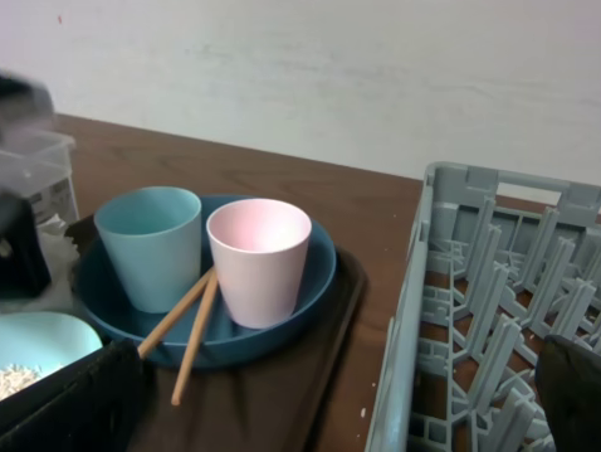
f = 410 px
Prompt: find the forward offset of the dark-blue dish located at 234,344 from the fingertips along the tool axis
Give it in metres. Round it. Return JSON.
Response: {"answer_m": 0.14}

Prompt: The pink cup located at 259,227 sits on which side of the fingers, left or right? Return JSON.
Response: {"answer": "left"}

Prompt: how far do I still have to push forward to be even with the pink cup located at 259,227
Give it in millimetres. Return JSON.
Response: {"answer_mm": 225}

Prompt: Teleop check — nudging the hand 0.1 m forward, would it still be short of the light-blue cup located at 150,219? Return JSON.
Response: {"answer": true}

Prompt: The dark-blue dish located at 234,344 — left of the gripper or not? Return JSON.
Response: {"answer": true}

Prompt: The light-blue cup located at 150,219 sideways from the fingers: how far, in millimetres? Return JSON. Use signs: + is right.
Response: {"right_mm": -148}

